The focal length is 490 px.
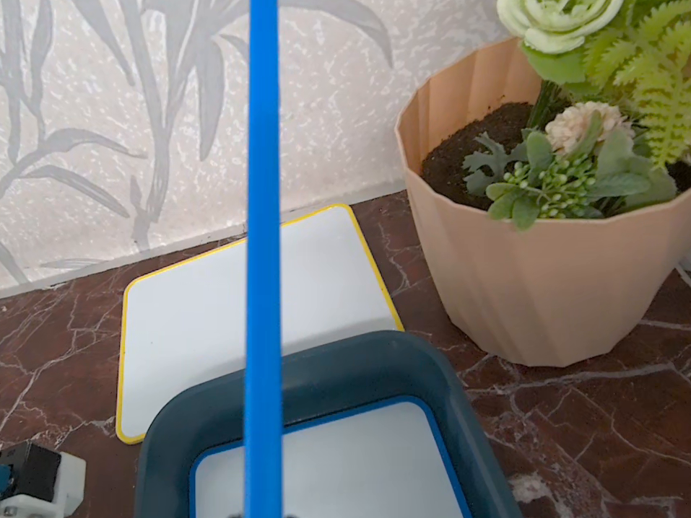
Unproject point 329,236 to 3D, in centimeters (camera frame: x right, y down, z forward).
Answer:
(-2.3, -2.4, 57.5)

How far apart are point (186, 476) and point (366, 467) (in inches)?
6.05

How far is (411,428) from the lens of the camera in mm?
414

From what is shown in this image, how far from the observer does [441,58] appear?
0.547 meters

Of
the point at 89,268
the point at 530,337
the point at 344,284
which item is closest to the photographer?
the point at 530,337

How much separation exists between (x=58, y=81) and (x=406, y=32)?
0.376 metres

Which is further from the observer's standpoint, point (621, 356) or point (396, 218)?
point (396, 218)

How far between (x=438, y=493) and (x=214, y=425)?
18.7 cm

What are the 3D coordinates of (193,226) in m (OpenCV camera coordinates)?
(-0.213, -0.042, 0.648)

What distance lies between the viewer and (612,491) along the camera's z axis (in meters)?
0.378

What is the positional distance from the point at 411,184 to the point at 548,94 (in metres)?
0.118

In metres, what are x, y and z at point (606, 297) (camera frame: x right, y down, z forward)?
(0.161, 0.023, 0.347)

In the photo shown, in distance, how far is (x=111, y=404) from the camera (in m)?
0.486

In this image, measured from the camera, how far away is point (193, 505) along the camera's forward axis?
39.5 cm

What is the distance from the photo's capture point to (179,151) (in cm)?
56.8

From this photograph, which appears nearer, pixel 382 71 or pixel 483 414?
pixel 483 414

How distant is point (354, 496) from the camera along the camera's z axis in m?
0.387

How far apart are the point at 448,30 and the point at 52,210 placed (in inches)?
20.58

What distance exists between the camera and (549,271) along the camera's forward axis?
32.3 cm

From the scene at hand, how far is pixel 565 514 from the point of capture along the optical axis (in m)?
0.372

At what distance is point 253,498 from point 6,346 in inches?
25.95

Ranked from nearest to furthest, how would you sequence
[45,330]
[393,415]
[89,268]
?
[393,415], [45,330], [89,268]

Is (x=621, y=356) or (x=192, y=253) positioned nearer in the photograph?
(x=621, y=356)
